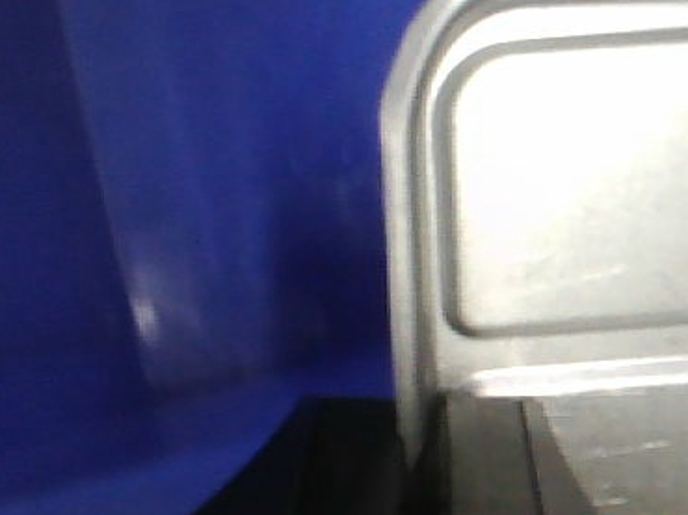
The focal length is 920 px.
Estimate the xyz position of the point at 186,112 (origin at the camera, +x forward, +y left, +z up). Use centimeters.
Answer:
(33.0, 5.5, 5.1)

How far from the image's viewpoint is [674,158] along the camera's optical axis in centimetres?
11.9

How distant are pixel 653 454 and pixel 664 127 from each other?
4.8 cm

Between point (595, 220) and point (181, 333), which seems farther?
point (181, 333)

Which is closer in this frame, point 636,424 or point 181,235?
point 636,424

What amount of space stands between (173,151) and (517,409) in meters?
0.242

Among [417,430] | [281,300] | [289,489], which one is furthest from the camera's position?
[281,300]

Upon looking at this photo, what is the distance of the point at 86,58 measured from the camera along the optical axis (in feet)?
1.066

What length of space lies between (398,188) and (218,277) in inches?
8.27

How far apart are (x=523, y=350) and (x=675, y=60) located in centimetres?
4.3

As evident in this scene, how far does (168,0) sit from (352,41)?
0.065 metres

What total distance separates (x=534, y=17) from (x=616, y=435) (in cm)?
6.0

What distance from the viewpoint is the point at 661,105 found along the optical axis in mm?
117

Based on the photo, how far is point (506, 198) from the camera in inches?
4.60

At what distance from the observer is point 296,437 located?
0.102m

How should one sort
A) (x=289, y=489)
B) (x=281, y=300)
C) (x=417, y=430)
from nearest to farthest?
(x=289, y=489), (x=417, y=430), (x=281, y=300)

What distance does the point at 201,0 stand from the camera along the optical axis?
32.7 cm

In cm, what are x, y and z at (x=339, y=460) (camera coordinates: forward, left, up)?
(10.0, 0.0, -2.2)

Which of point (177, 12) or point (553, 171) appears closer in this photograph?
point (553, 171)

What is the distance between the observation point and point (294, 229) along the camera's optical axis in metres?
0.318

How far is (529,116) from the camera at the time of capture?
116 mm

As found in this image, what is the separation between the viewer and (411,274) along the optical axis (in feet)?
0.378

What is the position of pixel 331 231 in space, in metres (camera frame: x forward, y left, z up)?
(0.314, 0.004, 0.009)
